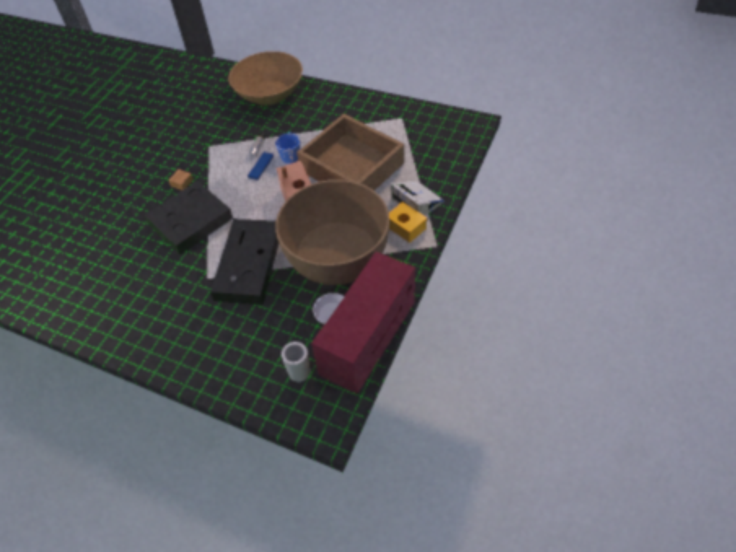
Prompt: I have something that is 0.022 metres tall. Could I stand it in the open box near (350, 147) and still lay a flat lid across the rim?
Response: yes

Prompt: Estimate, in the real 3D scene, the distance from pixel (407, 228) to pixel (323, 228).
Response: 0.163 metres

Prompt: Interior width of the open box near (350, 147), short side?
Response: 0.128 metres

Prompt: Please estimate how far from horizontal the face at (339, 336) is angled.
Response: 0°

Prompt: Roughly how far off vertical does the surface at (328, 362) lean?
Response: 0°

